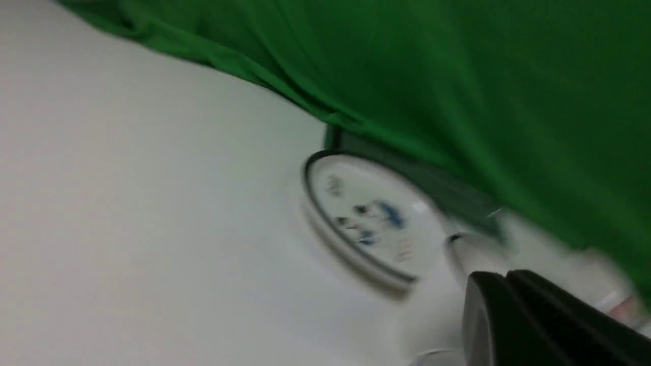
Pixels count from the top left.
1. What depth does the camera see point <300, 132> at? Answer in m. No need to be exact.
Its depth is about 0.56 m.
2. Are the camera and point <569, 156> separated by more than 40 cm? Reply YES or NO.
YES
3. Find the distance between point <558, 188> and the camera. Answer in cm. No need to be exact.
Point <558, 188> sits about 69 cm away.
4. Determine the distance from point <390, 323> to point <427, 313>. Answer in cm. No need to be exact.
About 5 cm.
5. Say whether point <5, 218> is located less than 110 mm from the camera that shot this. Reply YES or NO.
NO
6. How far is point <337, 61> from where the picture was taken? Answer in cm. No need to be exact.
Its depth is about 60 cm.
